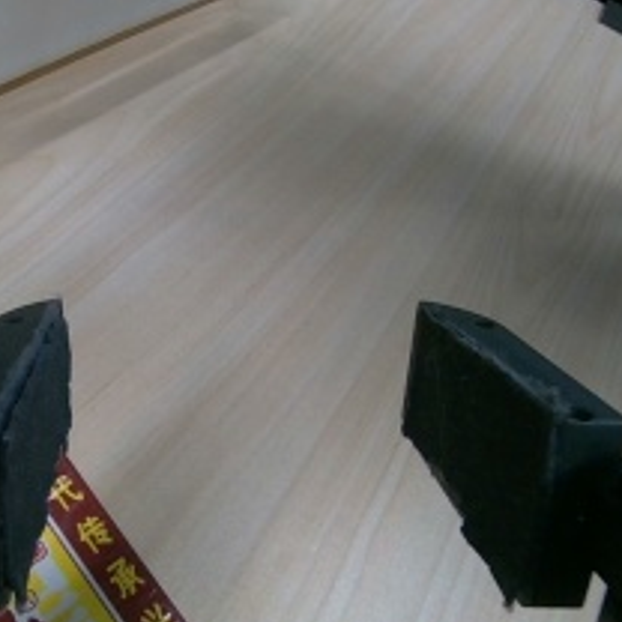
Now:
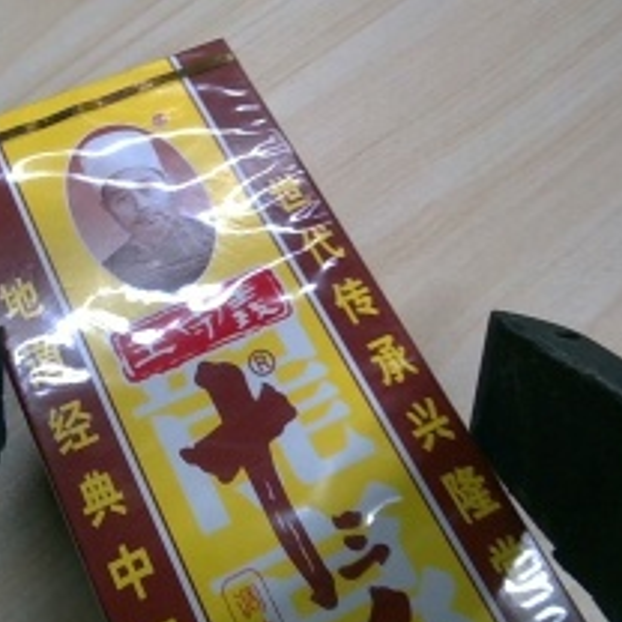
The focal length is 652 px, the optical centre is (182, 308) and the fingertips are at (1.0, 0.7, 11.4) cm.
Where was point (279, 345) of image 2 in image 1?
[39, 583]
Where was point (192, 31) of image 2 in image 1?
out of view
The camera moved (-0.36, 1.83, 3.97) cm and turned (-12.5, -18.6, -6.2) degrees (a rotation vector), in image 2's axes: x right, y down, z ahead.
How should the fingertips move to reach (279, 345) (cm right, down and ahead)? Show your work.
Same point in image 1: (39, 583)
Lens distortion: small
With the camera's turn undone = (39, 583) rotated by (12.5, 18.6, 6.2) degrees = (237, 418)
Disparity in y = 418 − 345 = 73 px
Pixels from centre = 418 − 308 = 110 px
Depth = (focal length × move down − pixels from centre × move ahead) / disparity = (652 × 1.83 − 110 × 3.97) / 73 = (1193.16 − 436.7) / 73 = 756.46 / 73 = 10.4 cm
Right of the camera = (x − centre x) × depth / focal length = (279 − 182) × 10.4 / 652 = 1.5 cm
Down from the camera = (y − centre y) × depth / focal length = (345 − 308) × 10.4 / 652 = 0.6 cm
Offset = (right, down, depth) − fingertips = (1.5, 0.6, 10.4) − (1.0, 0.7, 11.4) = (0.5, -0.1, -1.0) cm
Would the fingertips close on that exact spot? yes
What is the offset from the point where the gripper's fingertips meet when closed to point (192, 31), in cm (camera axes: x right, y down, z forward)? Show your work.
Same point in image 1: out of view, so can't triangulate
Estimated depth ≈ 15.4 cm
Right of the camera = (x − centre x) × depth / focal length = (192 − 182) × 15.4 / 652 = 0.2 cm
Down from the camera = (y − centre y) × depth / focal length = (31 − 308) × 15.4 / 652 = -6.5 cm
Offset = (right, down, depth) − fingertips = (0.2, -6.5, 15.4) − (1.0, 0.7, 11.4) = (-0.8, -7.2, 4.0) cm
Would the fingertips close on that exact spot? no
